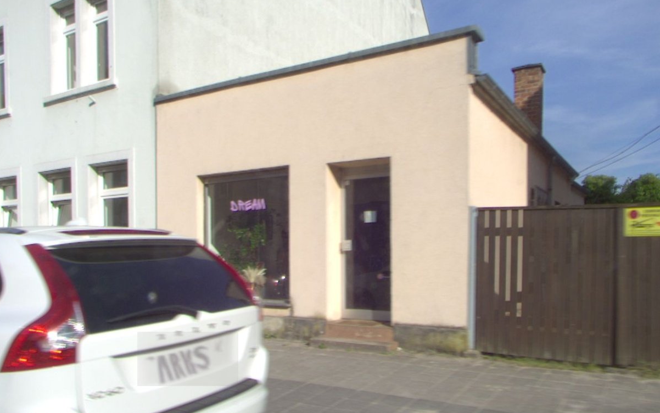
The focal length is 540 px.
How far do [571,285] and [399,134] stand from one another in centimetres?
276

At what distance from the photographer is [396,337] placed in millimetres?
6976

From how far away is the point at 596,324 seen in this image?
5861 mm

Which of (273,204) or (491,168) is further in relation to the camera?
(273,204)

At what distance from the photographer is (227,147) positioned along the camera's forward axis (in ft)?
28.7

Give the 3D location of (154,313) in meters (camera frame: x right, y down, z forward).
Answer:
(-0.87, 0.51, 2.60)

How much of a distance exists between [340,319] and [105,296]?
220 inches

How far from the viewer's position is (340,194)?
804 centimetres

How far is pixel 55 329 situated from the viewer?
225 centimetres

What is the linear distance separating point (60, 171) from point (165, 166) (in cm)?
323

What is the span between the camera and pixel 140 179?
385 inches

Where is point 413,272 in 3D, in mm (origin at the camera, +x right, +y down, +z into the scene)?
(1080, 818, 6964)

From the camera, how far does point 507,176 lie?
846 centimetres

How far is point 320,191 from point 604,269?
3.74 meters

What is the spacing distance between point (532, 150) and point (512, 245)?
434 cm

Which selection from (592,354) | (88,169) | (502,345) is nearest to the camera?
(592,354)

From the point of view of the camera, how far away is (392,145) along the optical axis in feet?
23.8

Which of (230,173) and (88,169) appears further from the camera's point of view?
(88,169)

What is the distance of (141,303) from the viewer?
2.72 meters

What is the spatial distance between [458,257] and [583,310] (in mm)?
1514

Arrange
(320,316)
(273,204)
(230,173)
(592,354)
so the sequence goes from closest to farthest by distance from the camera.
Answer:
(592,354)
(320,316)
(230,173)
(273,204)

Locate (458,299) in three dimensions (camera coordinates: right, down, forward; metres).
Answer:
(1.59, 1.10, 6.65)

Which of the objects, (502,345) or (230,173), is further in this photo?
(230,173)
